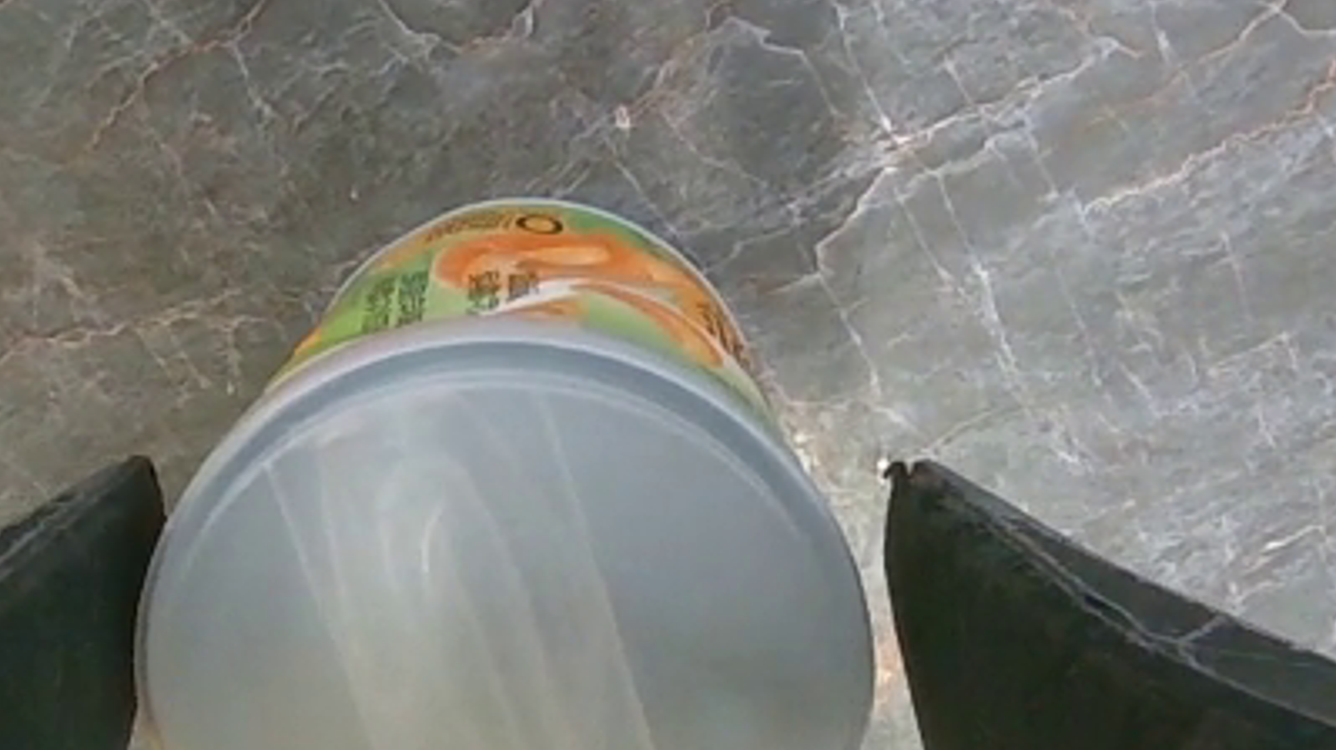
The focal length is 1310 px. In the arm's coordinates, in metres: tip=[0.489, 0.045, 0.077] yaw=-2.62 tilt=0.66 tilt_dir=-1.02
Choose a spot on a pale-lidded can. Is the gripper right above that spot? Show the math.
Pale-lidded can: at (510, 621)
Where the gripper would land: (519, 507)
Gap right in the image: about -0.001 m
Gap up in the image: about -0.003 m
Image right, in the arm's axes = (cos(yaw), sin(yaw)) = (cos(-2.62), sin(-2.62)) = (-0.867, -0.498)
Image up, in the arm's axes = (-sin(yaw), cos(yaw)) = (0.498, -0.867)
Move = gap right * image right + gap up * image up = -0.001 * (-0.867, -0.498) + (-0.003) * (0.498, -0.867) = (-0.001, 0.003) m
Target = tip + move = (0.489, 0.045) + (-0.001, 0.003) = (0.488, 0.048) m
Length of the move = sqrt((-0.001)^2 + 0.003^2) = 0.003 m
Lined up (within 0.02 m)? 0.003 < 0.02, so yes
